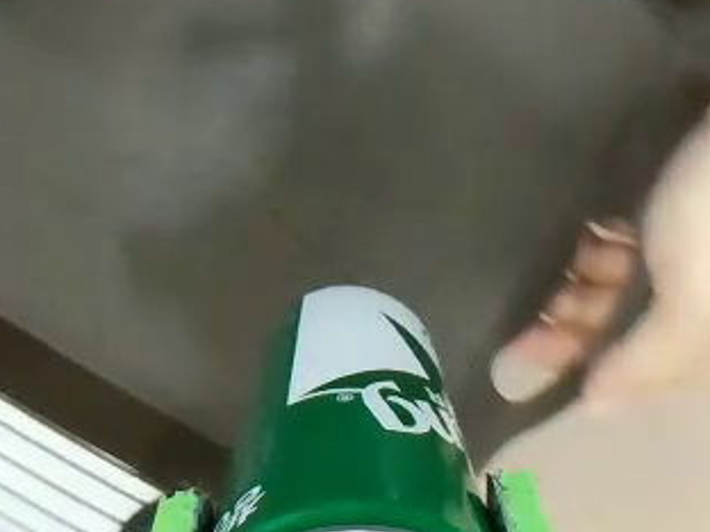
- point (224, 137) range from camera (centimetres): 31
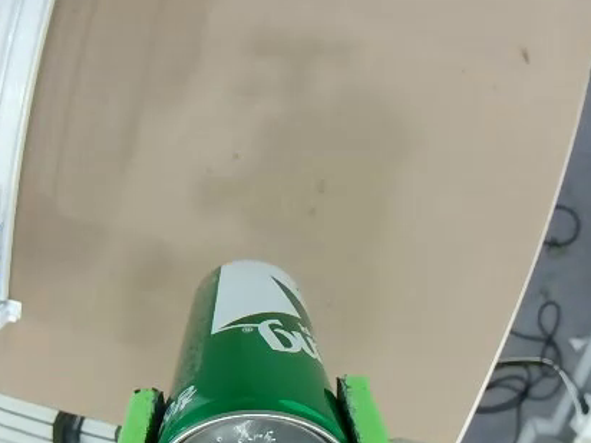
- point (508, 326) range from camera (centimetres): 49
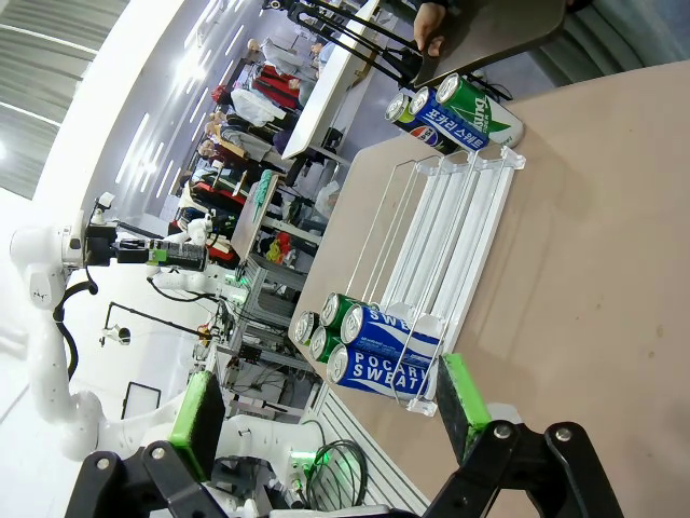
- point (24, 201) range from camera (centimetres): 302
